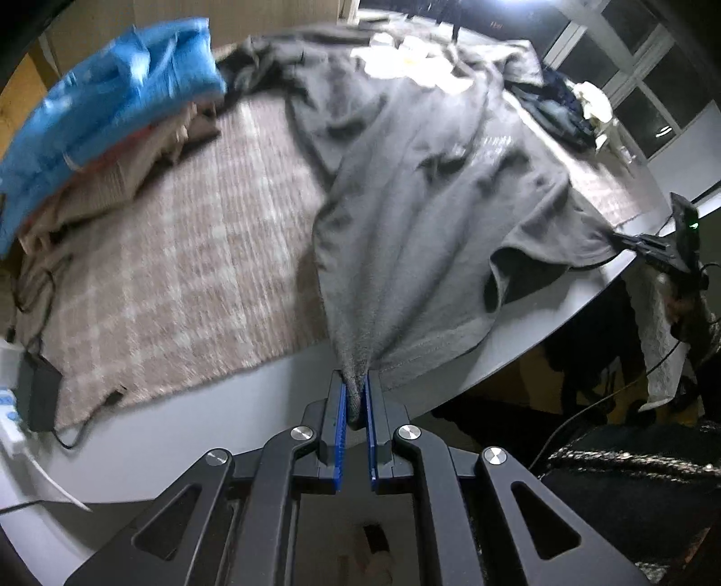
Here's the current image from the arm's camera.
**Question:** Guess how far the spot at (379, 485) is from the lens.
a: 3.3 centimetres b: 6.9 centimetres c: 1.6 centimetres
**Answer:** b

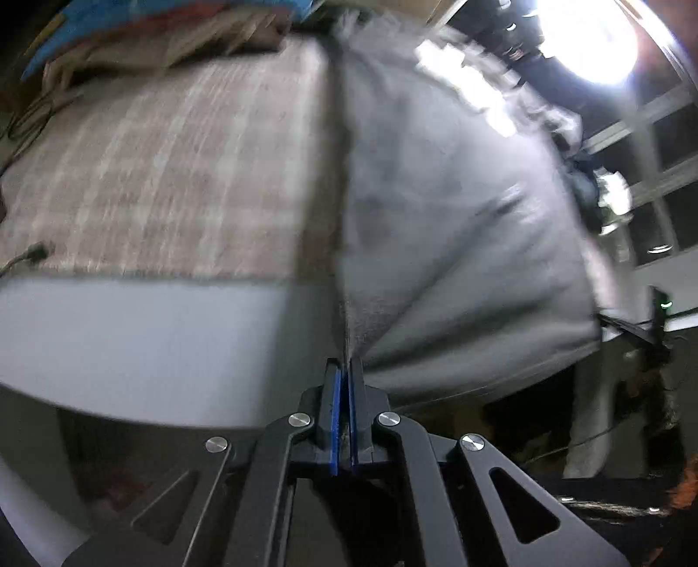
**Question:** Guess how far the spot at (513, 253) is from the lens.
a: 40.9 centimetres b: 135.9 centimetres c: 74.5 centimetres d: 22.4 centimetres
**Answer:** d

